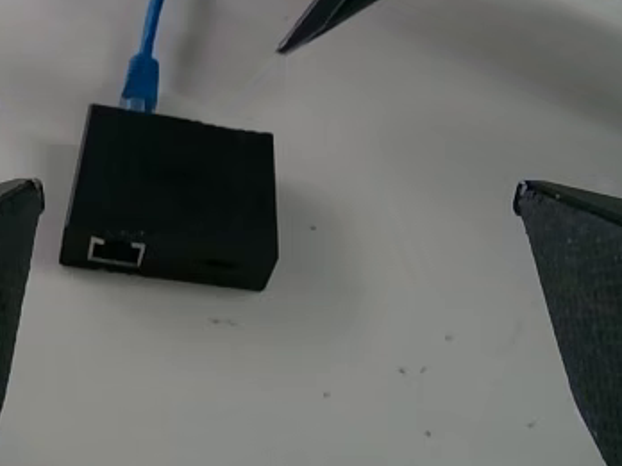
the small black box est. width: 52 mm
depth to the small black box: 181 mm
